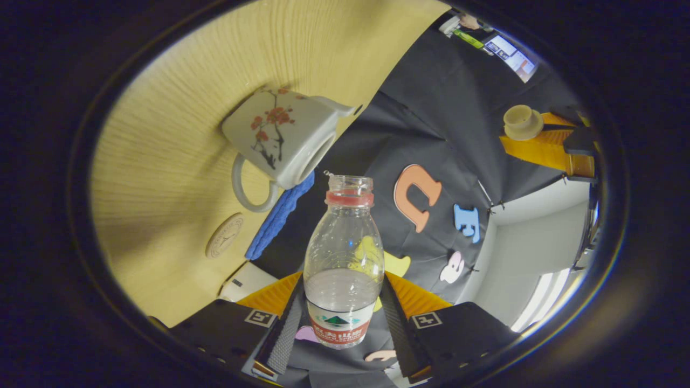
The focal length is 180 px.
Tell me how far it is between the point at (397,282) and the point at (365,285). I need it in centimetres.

2.7 centimeters

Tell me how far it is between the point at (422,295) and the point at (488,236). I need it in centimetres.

162.5 centimeters

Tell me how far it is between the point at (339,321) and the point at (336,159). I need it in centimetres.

68.3 centimeters

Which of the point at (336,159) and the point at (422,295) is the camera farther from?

The point at (336,159)

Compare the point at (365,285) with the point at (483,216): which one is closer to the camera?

The point at (365,285)

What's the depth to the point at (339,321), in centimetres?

10.3 centimeters

